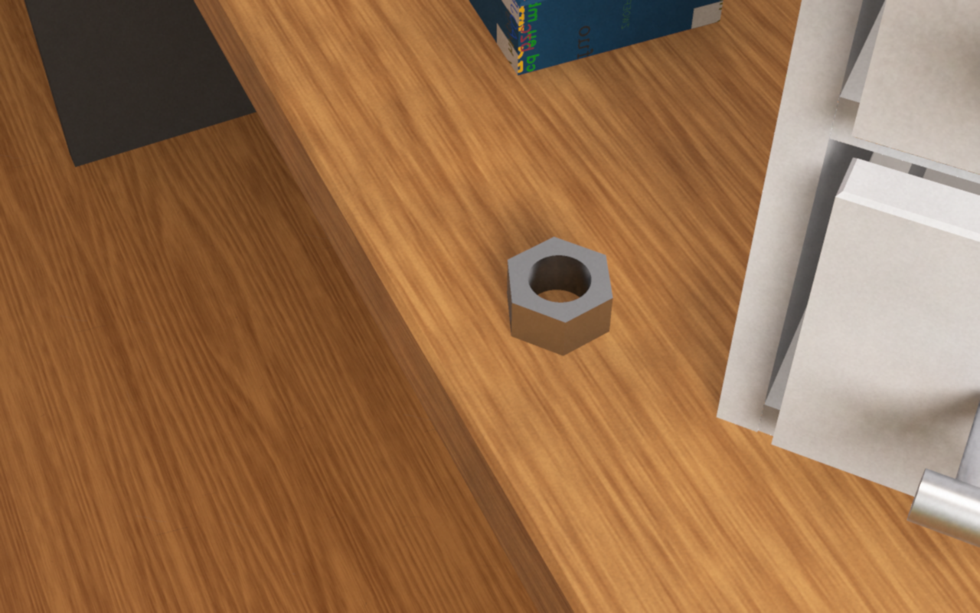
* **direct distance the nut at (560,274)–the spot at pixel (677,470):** 0.064 m
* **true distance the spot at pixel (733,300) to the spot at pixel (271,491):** 0.750 m
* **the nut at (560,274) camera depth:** 0.380 m
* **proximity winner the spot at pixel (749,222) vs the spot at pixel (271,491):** the spot at pixel (749,222)
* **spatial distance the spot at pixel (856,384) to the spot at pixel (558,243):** 0.097 m
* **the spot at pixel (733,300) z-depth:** 0.382 m
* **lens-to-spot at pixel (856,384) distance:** 0.309 m
